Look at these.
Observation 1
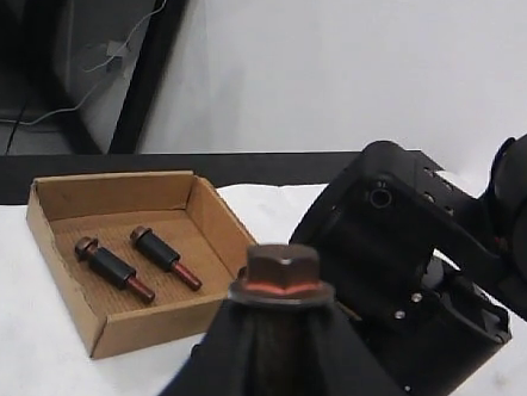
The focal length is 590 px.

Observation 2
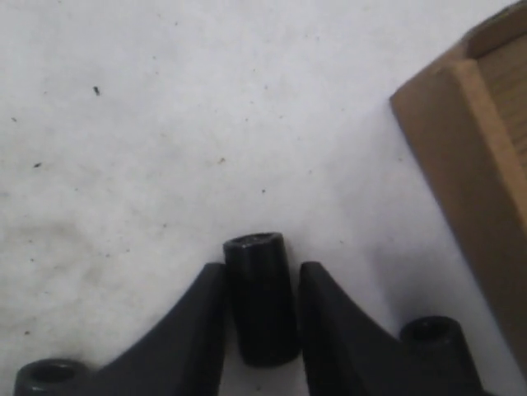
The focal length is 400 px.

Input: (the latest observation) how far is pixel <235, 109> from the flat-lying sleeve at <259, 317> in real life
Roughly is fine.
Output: Approximately 0.06 meters
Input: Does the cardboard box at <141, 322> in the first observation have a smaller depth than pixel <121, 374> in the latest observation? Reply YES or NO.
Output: NO
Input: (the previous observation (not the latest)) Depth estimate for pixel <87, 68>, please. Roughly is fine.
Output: Approximately 1.74 meters
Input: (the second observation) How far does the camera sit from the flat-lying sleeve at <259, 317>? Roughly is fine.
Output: Approximately 0.11 meters
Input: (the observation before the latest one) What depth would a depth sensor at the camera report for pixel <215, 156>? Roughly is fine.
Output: Approximately 0.68 meters
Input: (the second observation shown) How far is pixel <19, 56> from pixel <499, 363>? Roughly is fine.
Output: Approximately 0.18 meters
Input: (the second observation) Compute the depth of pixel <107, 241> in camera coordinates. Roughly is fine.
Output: Approximately 0.12 meters
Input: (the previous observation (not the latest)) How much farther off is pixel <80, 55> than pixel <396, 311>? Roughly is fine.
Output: Approximately 1.50 meters
